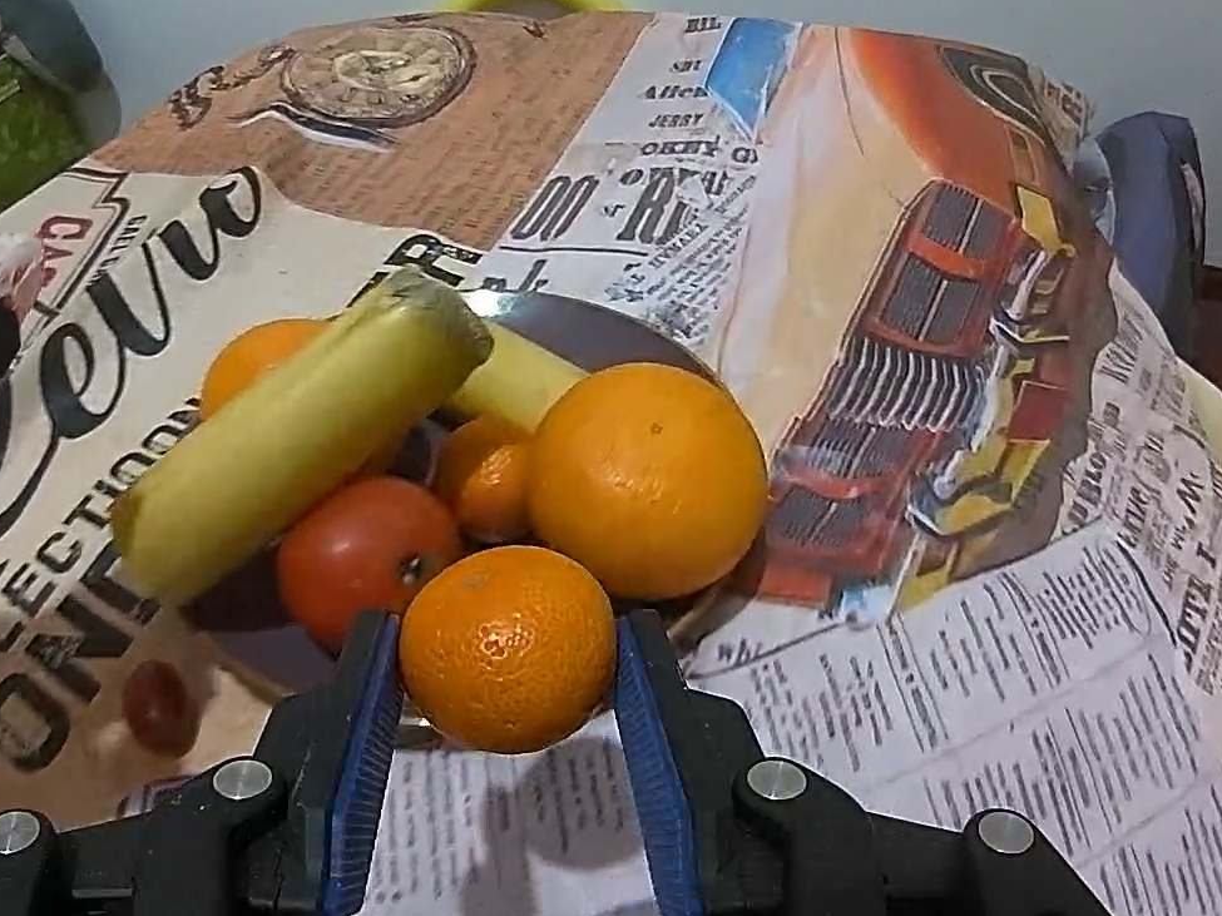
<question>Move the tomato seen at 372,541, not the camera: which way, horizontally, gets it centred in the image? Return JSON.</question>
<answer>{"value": "right"}</answer>
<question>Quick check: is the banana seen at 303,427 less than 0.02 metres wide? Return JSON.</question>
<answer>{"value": false}</answer>
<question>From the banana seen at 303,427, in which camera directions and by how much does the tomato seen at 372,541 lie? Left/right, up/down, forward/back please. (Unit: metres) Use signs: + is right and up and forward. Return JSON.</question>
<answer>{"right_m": 0.017, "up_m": -0.028, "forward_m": 0.002}</answer>
